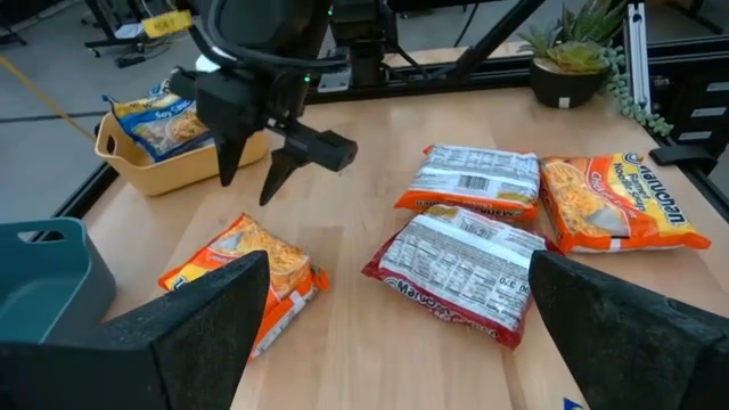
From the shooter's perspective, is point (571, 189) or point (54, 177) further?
point (54, 177)

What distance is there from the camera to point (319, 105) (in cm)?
60.4

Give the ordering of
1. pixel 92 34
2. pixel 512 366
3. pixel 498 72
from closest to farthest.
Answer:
pixel 512 366 → pixel 498 72 → pixel 92 34

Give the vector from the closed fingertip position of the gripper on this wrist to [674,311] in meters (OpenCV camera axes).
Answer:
(0.047, 0.000, -0.042)

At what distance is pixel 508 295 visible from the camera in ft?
0.932

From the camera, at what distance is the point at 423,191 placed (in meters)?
0.373

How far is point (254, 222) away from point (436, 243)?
18.6cm

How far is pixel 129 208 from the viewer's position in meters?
0.470

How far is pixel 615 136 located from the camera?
0.454 metres

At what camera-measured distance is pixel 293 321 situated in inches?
12.76

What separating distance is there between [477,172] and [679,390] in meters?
0.336

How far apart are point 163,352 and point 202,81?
0.265 m

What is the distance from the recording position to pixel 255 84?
0.279 meters

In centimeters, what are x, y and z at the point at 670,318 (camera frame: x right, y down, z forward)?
(5.4, 2.0, 6.5)

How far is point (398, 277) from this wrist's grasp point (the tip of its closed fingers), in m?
0.210

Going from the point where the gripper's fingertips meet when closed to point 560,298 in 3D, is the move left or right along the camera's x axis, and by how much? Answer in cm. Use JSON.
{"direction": "right", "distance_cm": 3.8}

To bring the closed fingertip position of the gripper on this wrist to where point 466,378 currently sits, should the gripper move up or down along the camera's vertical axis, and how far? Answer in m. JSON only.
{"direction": "down", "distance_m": 0.106}

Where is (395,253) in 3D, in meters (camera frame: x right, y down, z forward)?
(0.025, 0.040, 0.328)

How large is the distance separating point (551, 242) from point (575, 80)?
0.892 ft

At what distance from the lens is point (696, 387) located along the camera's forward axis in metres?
0.059

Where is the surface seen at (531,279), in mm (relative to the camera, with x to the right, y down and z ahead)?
(48, 21, 107)

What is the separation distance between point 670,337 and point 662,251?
341 mm

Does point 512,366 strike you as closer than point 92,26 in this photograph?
Yes

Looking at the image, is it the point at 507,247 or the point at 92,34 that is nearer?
the point at 507,247

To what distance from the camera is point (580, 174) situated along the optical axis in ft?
1.210

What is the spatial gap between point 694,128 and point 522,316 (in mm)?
549

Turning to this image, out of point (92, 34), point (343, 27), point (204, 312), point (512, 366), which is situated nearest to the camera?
point (204, 312)
